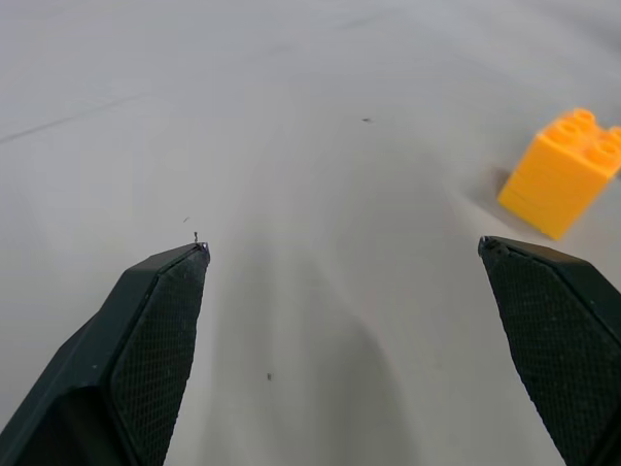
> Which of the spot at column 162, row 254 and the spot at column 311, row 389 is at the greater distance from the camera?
The spot at column 311, row 389
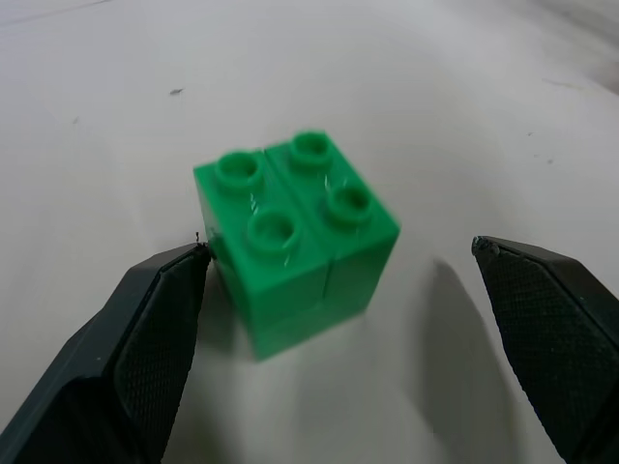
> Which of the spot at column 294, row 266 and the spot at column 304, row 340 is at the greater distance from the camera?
The spot at column 304, row 340
